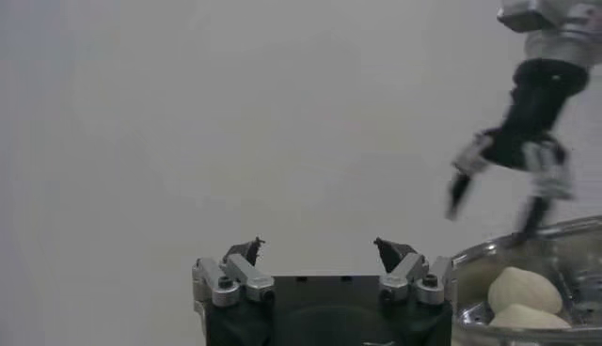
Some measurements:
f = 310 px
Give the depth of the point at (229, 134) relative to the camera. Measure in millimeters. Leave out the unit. 608
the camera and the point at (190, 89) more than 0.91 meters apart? no
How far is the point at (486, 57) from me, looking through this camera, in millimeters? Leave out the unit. 620
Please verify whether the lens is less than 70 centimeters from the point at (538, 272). yes
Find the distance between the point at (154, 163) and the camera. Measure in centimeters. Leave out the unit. 60.2
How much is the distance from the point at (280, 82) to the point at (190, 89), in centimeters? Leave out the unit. 17.9
